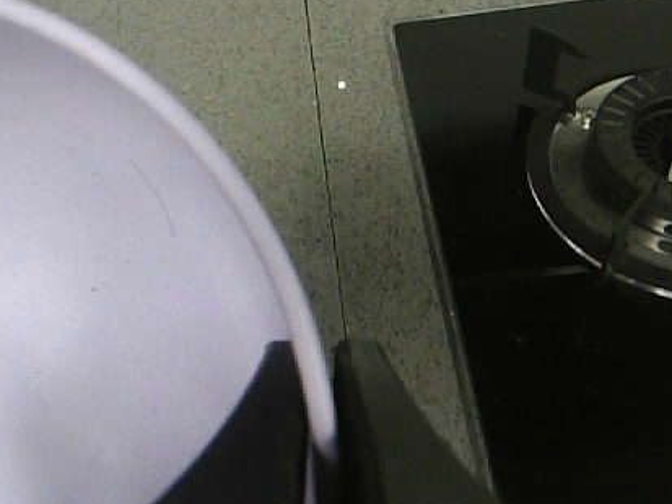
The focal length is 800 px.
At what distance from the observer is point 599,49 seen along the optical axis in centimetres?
52.4

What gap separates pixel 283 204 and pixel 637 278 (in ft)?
0.655

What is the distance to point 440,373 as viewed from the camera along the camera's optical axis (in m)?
0.410

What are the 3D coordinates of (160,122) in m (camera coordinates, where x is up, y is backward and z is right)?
(0.020, -0.124, -0.027)

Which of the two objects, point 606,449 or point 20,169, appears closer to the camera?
point 20,169

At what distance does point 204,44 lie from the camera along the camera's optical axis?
56.3 cm

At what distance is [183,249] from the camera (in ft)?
0.452

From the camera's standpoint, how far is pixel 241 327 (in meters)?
0.136

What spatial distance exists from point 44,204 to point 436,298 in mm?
311

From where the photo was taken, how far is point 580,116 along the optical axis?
48.0 centimetres

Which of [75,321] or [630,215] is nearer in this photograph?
[75,321]

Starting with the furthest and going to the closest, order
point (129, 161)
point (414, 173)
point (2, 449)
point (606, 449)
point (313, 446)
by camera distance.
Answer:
1. point (414, 173)
2. point (606, 449)
3. point (2, 449)
4. point (129, 161)
5. point (313, 446)

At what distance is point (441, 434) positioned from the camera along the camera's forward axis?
39.2 cm

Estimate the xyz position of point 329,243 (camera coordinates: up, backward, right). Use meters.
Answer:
(0.005, -0.460, -0.003)

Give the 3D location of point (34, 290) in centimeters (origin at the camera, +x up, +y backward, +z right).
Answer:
(-0.7, -15.2, -5.7)

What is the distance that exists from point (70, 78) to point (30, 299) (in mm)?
48

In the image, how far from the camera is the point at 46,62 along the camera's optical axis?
125 millimetres

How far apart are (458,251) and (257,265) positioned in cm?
32.4

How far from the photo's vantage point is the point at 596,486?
14.63 inches

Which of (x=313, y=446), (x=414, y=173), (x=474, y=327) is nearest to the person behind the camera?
(x=313, y=446)

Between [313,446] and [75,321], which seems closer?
[313,446]

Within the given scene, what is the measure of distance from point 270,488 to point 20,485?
97mm

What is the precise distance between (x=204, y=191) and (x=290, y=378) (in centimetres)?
4.0
